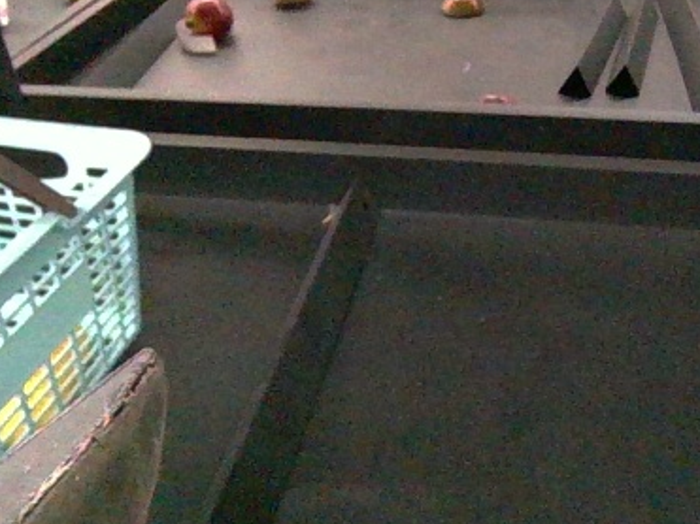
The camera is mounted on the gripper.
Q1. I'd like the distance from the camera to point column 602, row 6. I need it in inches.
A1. About 52.4 inches

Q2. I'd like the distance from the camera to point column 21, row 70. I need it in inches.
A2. About 44.8 inches

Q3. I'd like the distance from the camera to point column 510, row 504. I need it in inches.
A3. About 21.2 inches

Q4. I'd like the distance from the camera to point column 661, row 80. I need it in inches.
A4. About 41.9 inches

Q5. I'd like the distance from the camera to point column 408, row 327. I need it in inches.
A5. About 27.2 inches

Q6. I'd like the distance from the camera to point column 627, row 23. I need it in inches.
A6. About 48.6 inches

